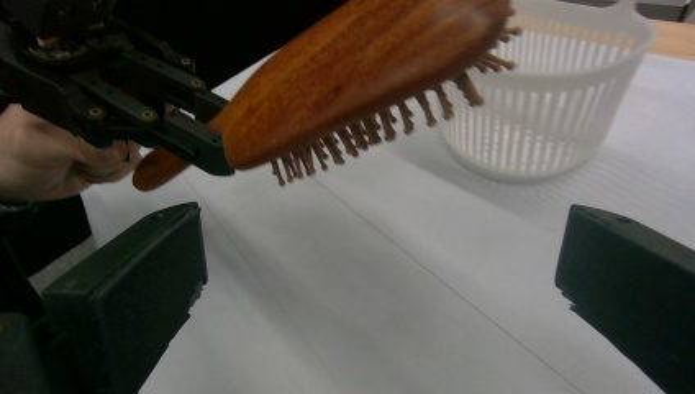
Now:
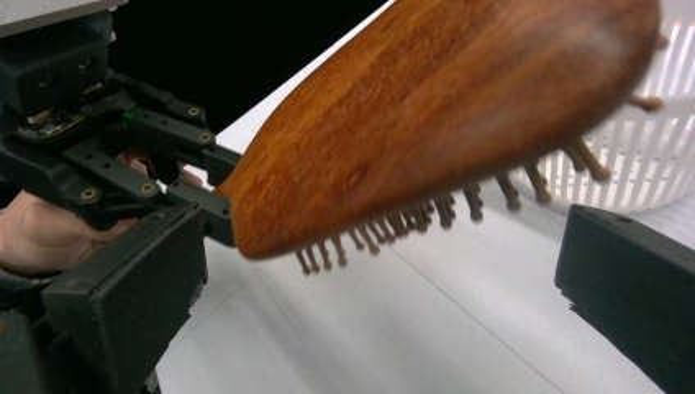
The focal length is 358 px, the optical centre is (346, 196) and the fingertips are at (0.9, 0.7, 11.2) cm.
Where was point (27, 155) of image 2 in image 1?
[38, 71]
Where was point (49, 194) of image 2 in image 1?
[49, 112]
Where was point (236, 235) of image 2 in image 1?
[228, 150]
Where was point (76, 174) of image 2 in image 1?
[83, 95]
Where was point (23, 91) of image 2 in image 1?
[46, 15]
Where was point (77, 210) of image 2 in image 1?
[79, 127]
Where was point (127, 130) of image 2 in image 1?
[124, 68]
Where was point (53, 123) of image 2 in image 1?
[61, 49]
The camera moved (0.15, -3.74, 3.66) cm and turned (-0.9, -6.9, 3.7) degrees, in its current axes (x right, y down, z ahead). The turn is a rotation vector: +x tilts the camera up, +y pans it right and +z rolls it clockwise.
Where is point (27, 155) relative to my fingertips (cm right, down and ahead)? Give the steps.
Match in image 1: (38, 71)
Lens distortion: small
Without the rotation = (38, 71) rotated by (0.9, 6.9, -3.7) degrees = (98, 93)
Disparity in x = 98 - 27 = 71 px
Pixels from centre = 98 - 346 = -248 px
Depth = (focal length × move right - pixels from centre × move ahead) / disparity = (358 × 0.15 - (-248) × 3.66) / 71 = (53.7 - (-907.68)) / 71 = 961.38 / 71 = 13.5 cm
Right of the camera ≈ -12.2 cm
Down from the camera ≈ -1.6 cm
Offset = (right, down, depth) - fingertips = (-12.2, -1.6, 13.5) - (0.9, 0.7, 11.2) = (-13.1, -2.3, 2.3) cm
Between the fingers? no
